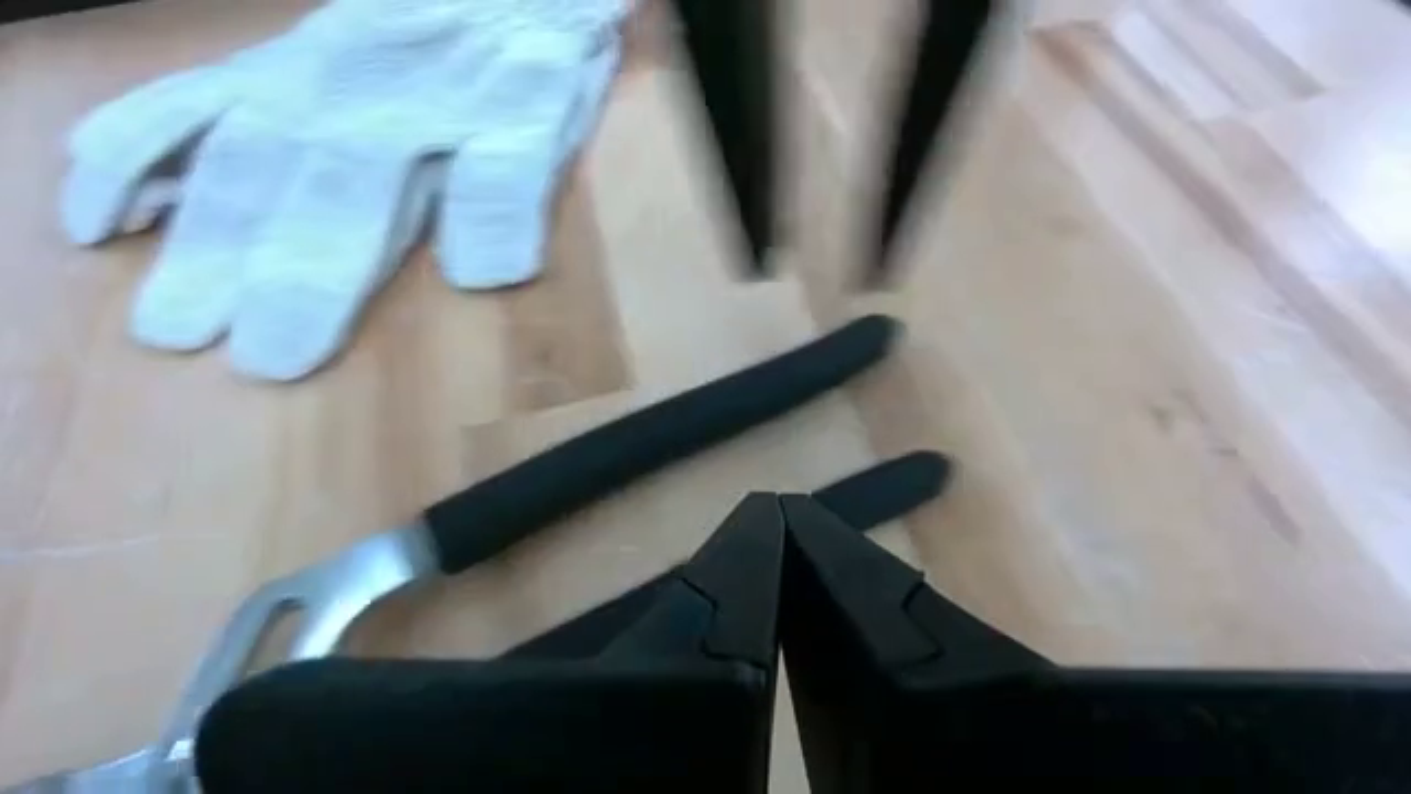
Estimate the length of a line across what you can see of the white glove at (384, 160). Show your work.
Physical size ≈ 14.5 cm
Opposite edges: (154, 259), (622, 58)
Size in the image = √((622 - 154)² + (259 - 58)²) = 509 px
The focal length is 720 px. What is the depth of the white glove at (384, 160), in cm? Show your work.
Distance from the camera = focal length · physical size / size in the image = 720 · 14.5 / 509 = 20.5 cm
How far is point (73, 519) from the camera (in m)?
0.154
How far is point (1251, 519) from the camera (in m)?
0.144
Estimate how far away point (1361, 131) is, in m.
0.203
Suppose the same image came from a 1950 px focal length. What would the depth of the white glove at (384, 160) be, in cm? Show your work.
Distance from the camera = focal length · physical size / size in the image = 1950 · 14.5 / 509 = 55.6 cm
